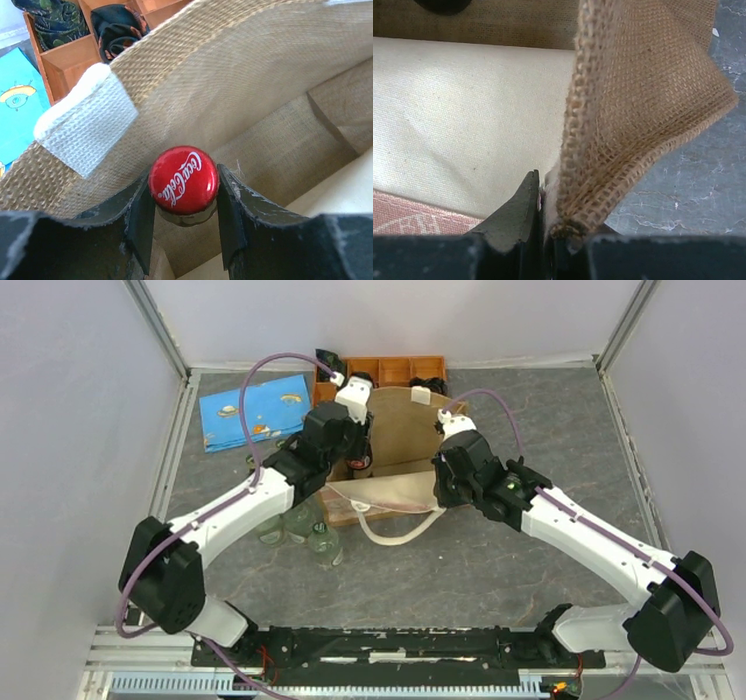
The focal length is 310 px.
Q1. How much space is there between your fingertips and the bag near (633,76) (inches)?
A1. 2.7

